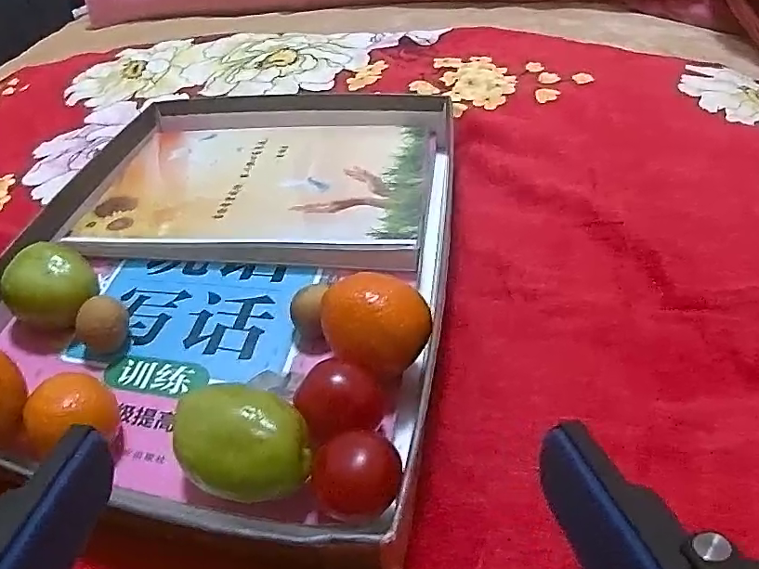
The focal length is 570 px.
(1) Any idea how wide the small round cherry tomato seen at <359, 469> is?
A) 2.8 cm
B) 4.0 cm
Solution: A) 2.8 cm
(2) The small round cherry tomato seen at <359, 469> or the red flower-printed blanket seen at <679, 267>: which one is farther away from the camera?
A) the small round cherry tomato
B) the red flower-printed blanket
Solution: B) the red flower-printed blanket
